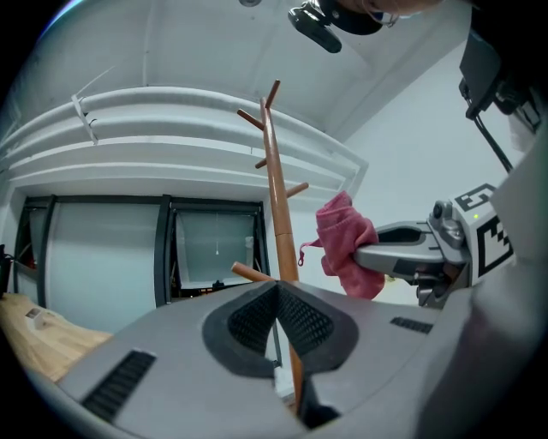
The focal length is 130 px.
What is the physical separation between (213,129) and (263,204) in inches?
30.90

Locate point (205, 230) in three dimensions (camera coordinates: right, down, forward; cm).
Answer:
(-65.2, 9.9, 112.8)

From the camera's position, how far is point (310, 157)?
0.995 m

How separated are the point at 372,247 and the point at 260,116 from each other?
2.724ft

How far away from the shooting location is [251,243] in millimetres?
1309

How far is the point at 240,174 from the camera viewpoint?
100.6 cm

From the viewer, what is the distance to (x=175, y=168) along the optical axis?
781 mm

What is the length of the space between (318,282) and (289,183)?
97.9 centimetres

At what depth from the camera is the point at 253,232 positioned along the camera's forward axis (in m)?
1.323

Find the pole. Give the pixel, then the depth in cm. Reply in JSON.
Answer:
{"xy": [278, 198], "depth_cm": 23.1}

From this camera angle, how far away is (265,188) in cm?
106.8

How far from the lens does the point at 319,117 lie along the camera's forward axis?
5.429 feet

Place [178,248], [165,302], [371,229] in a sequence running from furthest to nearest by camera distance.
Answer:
[178,248] > [165,302] > [371,229]

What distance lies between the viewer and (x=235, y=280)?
1.249 meters

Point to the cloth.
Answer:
(342, 244)

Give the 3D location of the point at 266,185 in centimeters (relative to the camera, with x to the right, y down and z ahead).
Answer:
(-6.3, -29.3, 108.2)

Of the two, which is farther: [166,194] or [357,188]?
[357,188]

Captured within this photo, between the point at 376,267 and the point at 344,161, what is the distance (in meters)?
1.746

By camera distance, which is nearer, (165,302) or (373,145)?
(165,302)
